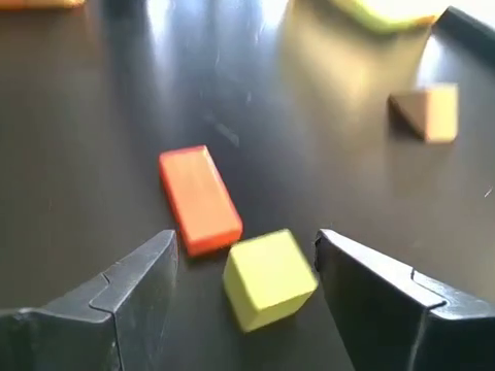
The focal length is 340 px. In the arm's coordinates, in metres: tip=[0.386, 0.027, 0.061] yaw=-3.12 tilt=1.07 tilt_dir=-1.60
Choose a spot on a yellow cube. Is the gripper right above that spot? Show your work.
Yellow cube: at (270, 282)
Where the gripper would land: (232, 301)
Error right in the image ≈ 0.015 m
Error up in the image ≈ 0.003 m
Image right, in the arm's axes = (cos(yaw), sin(yaw)) = (cos(-3.12), sin(-3.12)) = (-1.000, -0.022)
Image up, in the arm's axes = (-sin(yaw), cos(yaw)) = (0.022, -1.000)
Move = error right * image right + error up * image up = 0.015 * (-1.000, -0.022) + 0.003 * (0.022, -1.000) = (-0.015, -0.003) m
Target = tip + move = (0.386, 0.027) + (-0.015, -0.003) = (0.371, 0.024) m
Length of the move = sqrt((-0.015)^2 + (-0.003)^2) = 0.015 m
Lined up (within 0.02 m)? 0.015 < 0.02, so yes
